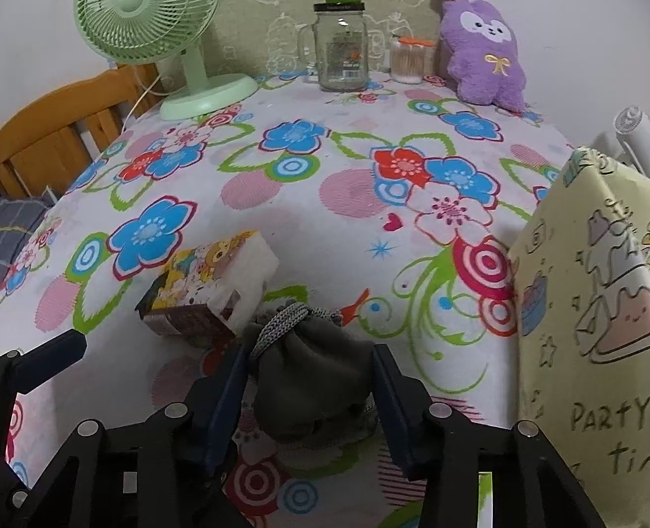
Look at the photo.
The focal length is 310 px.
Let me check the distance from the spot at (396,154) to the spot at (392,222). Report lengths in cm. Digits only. 10.0
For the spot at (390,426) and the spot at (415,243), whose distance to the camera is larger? spot at (415,243)
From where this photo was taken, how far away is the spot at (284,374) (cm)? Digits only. 10.5
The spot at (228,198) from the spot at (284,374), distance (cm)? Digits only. 17.9
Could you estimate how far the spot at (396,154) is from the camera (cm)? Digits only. 27.5
